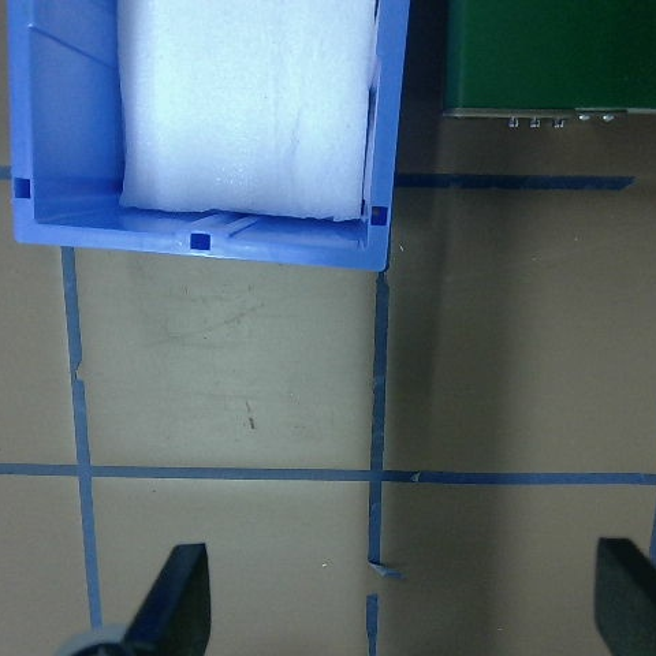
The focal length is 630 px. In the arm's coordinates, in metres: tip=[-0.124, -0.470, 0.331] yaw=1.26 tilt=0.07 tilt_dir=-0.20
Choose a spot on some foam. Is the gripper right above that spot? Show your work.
Foam: at (245, 92)
Where the gripper would land: (363, 324)
Error right in the image ≈ -0.077 m
Error up in the image ≈ 0.168 m
Image right, in the arm's axes = (cos(yaw), sin(yaw)) = (cos(1.26), sin(1.26)) = (0.306, 0.952)
Image up, in the arm's axes = (-sin(yaw), cos(yaw)) = (-0.952, 0.306)
Move = error right × image right + error up × image up = -0.077 × (0.306, 0.952) + 0.168 × (-0.952, 0.306) = (-0.183, -0.022) m
New position = tip + move = (-0.124, -0.470) + (-0.183, -0.022) = (-0.307, -0.492) m
Distance to move = √((-0.183)² + (-0.022)²) = 0.184 m
Lined up (within 0.02 m)? 0.184 ≥ 0.02, so no
